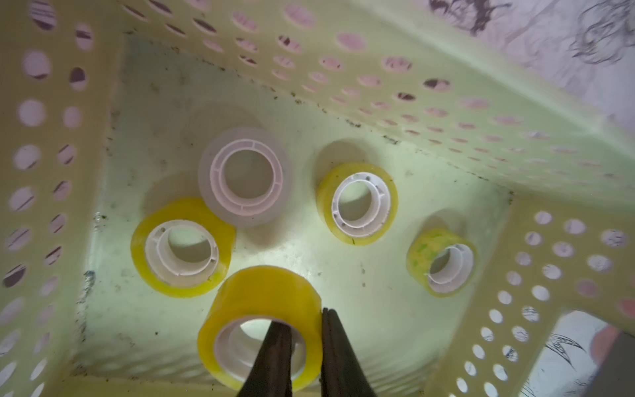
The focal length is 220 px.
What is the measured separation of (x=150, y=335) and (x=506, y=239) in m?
0.25

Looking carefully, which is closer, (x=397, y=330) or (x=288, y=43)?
(x=288, y=43)

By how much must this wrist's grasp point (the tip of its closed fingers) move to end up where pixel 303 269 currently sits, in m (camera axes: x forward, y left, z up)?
(0.049, 0.004, 0.005)

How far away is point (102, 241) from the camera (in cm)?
11.6

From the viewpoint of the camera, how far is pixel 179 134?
11.2 cm

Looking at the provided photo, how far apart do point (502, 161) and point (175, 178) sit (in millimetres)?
169

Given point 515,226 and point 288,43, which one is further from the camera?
point 515,226

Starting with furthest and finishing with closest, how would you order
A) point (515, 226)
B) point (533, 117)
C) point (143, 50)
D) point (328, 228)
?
point (515, 226) > point (328, 228) > point (143, 50) > point (533, 117)

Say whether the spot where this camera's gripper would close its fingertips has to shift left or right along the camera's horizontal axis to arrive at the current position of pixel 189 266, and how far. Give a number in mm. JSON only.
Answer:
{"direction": "left", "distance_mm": 68}

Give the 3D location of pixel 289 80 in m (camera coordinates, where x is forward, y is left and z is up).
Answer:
(0.100, 0.009, 0.048)

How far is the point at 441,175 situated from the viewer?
0.15 metres

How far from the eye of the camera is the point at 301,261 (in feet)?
0.47

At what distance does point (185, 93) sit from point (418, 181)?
0.14 m

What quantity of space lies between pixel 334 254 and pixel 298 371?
0.07 metres

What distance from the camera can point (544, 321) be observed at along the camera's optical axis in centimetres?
13.7

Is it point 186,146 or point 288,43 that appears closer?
point 288,43

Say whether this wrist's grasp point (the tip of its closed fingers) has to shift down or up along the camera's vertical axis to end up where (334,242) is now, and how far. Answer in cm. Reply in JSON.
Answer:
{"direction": "up", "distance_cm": 2.1}

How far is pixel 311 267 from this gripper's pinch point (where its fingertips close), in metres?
0.05

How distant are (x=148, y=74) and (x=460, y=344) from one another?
0.27m

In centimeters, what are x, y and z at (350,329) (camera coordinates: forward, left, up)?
(16.3, -3.0, -9.3)

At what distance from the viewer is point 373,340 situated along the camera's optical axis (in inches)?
6.72

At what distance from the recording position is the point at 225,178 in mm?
121

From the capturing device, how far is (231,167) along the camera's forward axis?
0.395ft

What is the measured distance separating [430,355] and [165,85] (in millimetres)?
259

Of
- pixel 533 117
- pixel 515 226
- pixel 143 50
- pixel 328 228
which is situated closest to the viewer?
pixel 533 117

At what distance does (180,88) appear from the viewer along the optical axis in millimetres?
107

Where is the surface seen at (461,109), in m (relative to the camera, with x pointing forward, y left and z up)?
(0.078, -0.053, 0.028)
